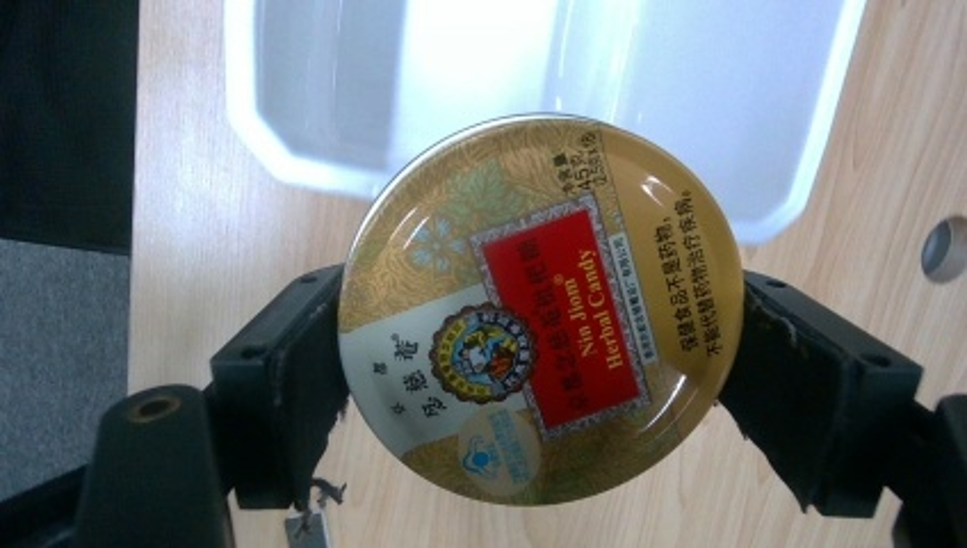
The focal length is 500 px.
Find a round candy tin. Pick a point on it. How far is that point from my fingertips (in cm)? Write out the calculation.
Where the fingertips would meet: at (521, 302), depth ≈ 11.2 cm
Round candy tin: at (541, 302), depth ≈ 7.9 cm
Ahead = object depth − fingertip depth = 7.9 − 11.2 = -3.3 cm
Right of the fingertips ≈ 0.1 cm
Down from the fingertips ≈ -0.2 cm
Straight-line distance = √(ahead² + right² + down²) = √((-3.3)² + 0.1² + (-0.2)²) = 3.3 cm
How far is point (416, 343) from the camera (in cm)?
8.0
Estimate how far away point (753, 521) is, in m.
0.375
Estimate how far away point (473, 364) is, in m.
0.081
